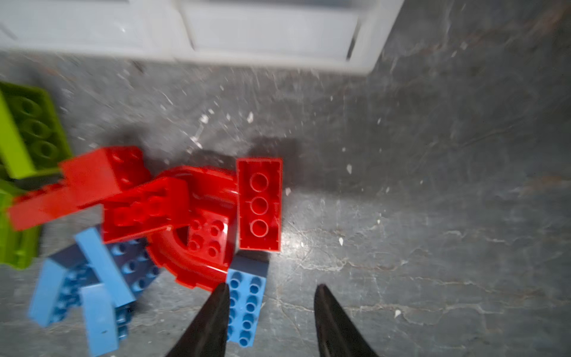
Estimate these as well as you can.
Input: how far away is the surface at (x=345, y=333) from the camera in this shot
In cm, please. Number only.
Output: 6.5
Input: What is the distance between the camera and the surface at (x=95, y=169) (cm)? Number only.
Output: 14.0
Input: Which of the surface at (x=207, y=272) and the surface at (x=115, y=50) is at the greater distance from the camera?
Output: surface at (x=207, y=272)
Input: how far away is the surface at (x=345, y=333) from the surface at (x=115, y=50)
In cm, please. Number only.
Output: 18.2
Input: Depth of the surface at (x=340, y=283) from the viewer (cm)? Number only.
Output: 17.3
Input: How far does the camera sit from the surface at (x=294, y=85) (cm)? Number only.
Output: 14.7
